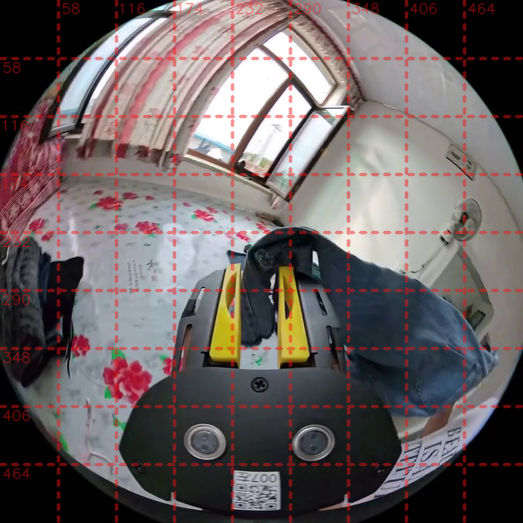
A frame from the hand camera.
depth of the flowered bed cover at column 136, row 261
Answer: 0.62 meters
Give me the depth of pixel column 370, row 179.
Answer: 1.59 meters
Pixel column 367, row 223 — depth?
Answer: 1.75 meters
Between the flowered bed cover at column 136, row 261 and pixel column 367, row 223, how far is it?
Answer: 2.40 meters
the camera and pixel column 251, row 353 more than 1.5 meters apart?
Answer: no
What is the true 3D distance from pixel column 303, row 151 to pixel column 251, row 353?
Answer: 2.41 meters
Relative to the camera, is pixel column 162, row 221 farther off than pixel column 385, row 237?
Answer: no
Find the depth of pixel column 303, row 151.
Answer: 1.79 meters
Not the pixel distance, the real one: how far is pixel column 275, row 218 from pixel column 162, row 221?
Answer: 1.94 meters
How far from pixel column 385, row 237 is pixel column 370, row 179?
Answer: 0.81 meters
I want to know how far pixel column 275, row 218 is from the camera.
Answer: 2.58 meters
